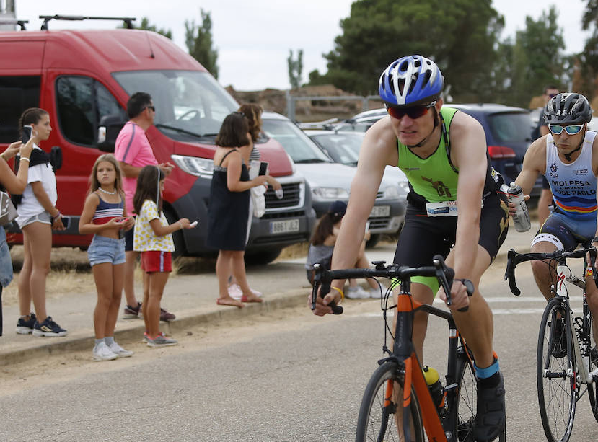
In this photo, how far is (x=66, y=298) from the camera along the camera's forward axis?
12.1 m

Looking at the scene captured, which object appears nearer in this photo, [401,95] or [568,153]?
[401,95]

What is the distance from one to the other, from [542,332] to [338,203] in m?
4.87

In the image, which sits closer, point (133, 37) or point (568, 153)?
point (568, 153)

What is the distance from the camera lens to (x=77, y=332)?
32.9 feet

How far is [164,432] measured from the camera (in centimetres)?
686

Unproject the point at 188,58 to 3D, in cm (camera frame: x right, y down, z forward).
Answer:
(-142, -209, 1503)

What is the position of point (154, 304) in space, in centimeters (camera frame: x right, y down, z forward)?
(-121, 70, 974)

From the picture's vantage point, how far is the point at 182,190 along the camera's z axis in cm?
1329

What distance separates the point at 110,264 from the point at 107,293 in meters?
0.23

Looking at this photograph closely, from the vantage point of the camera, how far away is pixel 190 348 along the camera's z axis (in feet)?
32.1

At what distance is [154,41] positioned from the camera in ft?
48.3

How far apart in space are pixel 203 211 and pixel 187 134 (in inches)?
41.9

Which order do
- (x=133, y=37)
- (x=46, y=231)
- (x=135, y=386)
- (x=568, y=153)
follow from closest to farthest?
(x=568, y=153), (x=135, y=386), (x=46, y=231), (x=133, y=37)

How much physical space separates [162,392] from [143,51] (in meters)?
7.18

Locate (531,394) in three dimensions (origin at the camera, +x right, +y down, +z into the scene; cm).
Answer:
(154, 115, 771)

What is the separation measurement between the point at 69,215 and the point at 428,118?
9.44 m

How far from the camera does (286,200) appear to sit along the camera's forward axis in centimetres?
1390

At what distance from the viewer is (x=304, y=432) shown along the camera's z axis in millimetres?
6750

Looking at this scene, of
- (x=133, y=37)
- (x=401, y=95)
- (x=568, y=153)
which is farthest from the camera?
(x=133, y=37)

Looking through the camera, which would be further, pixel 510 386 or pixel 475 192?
pixel 510 386

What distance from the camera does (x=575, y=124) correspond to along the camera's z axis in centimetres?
664

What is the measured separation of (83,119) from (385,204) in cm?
431
